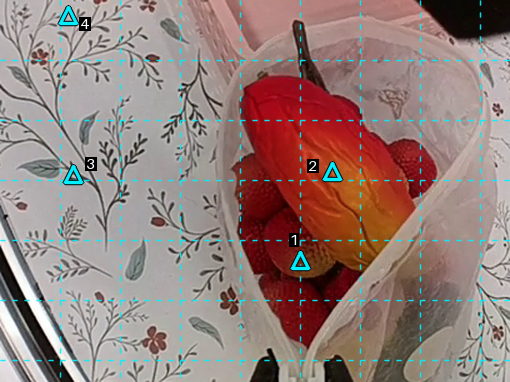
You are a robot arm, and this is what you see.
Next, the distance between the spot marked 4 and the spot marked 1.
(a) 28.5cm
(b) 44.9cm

(a) 28.5cm

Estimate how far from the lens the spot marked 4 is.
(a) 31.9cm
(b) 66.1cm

(a) 31.9cm

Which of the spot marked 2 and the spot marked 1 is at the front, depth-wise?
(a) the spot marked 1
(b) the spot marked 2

(b) the spot marked 2

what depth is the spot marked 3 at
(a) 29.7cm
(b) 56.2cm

(a) 29.7cm

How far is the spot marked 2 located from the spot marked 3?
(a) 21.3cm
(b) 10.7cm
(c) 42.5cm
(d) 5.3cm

(a) 21.3cm

